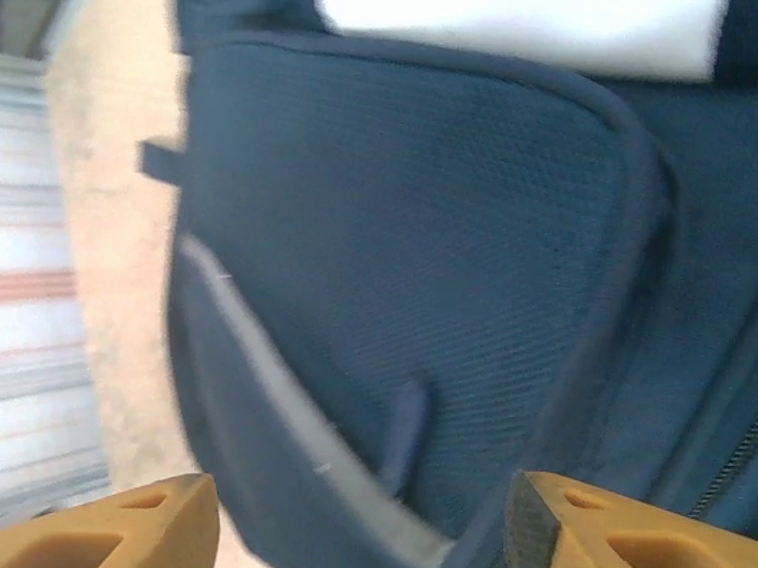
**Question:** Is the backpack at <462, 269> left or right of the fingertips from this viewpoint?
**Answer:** right

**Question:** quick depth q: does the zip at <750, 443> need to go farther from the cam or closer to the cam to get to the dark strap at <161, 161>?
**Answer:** farther

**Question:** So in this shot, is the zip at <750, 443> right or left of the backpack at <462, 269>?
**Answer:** right

